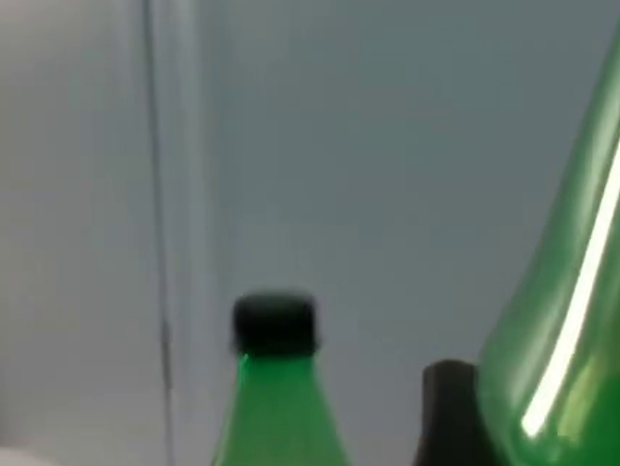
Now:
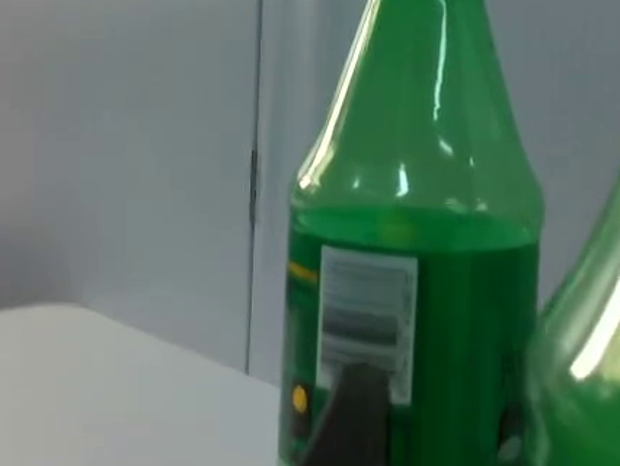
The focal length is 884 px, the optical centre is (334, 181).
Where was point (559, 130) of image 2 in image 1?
[406, 333]
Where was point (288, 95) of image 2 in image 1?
[191, 283]
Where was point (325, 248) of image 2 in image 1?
out of view
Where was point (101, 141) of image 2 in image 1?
[24, 306]
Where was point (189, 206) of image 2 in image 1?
[110, 368]
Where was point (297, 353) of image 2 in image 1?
out of view
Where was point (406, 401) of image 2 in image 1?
out of view
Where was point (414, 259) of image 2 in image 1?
out of view
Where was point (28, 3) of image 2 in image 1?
out of view
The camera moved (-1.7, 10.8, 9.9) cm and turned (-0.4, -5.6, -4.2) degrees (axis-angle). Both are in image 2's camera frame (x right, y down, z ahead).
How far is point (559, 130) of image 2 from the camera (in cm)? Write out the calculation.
In image 1: (406, 333)
Lens distortion: small
With the camera's turn undone = (406, 333) rotated by (0.4, 5.6, 4.2) degrees = (482, 337)
Disparity in y = 337 - 130 = 207 px
Pixels from centre = 337 - 181 = 156 px
Depth = (focal length × move down - pixels from centre × move ahead) / disparity = (884 × 10.8 - 156 × 9.9) / 207 = (9547.2 - 1544.4) / 207 = 8002.8 / 207 = 38.7 cm
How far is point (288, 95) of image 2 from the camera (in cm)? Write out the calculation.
In image 1: (191, 283)
Lens distortion: small
With the camera's turn undone = (191, 283) rotated by (0.4, 5.6, 4.2) degrees = (272, 268)
Disparity in y = 268 - 95 = 173 px
Pixels from centre = 268 - 181 = 87 px
Depth = (focal length × move down - pixels from centre × move ahead) / disparity = (884 × 10.8 - 87 × 9.9) / 173 = (9547.2 - 861.3) / 173 = 8685.9 / 173 = 50.2 cm
